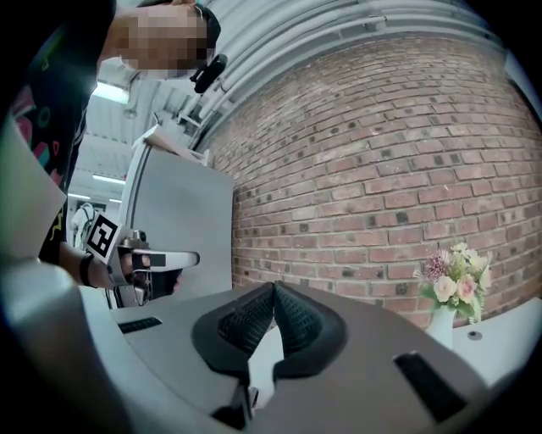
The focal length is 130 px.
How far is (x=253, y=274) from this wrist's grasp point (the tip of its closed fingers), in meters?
0.66

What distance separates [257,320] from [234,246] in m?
0.81

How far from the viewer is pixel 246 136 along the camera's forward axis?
948mm

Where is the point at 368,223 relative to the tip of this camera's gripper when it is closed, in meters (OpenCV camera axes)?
(0.343, -0.030, 0.287)

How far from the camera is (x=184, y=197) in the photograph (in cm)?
54.7

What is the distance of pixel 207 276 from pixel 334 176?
772 millimetres

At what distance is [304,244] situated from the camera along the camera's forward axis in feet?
1.76

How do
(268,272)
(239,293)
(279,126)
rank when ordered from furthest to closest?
1. (279,126)
2. (268,272)
3. (239,293)

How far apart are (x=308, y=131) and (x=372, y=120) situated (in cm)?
31.3

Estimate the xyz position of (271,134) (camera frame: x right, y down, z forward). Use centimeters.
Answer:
(-1.6, -54.2, 76.0)

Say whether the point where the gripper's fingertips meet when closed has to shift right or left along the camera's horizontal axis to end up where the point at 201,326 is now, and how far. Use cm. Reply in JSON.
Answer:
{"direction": "left", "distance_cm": 2.5}

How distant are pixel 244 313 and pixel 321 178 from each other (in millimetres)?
557

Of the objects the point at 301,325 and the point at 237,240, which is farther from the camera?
the point at 237,240

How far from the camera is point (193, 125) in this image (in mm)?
1493

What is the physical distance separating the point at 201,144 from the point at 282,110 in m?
1.63

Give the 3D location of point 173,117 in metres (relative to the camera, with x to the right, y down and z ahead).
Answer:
(-1.516, -1.498, 1.344)

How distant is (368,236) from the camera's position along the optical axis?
388 mm

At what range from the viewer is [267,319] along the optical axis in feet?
0.30

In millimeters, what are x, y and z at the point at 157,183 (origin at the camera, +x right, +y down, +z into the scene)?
(-516, -148, 448)

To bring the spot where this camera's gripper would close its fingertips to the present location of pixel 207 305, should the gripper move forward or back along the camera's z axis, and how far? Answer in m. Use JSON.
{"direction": "back", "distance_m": 0.047}

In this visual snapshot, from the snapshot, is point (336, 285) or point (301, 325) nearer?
point (301, 325)

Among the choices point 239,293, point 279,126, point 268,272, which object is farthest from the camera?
point 279,126

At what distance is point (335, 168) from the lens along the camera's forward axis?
49.0 cm

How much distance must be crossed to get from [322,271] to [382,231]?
0.880 feet

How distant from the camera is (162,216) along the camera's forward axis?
1.501ft

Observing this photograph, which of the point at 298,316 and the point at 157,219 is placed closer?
the point at 298,316

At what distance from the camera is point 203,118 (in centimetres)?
125.0
